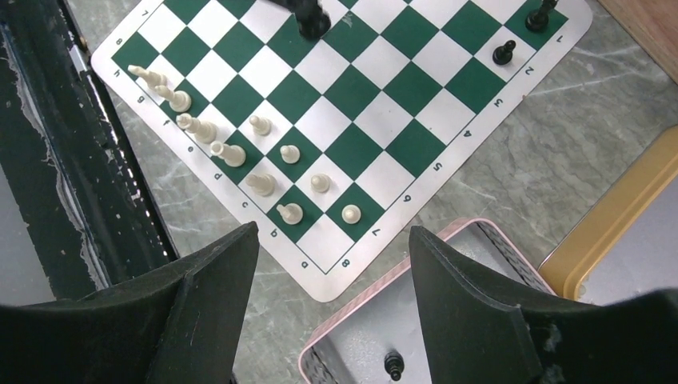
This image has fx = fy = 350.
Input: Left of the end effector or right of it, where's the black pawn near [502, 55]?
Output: right
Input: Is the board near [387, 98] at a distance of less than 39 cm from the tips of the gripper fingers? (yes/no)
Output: Yes
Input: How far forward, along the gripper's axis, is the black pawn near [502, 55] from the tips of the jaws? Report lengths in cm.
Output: 18.8
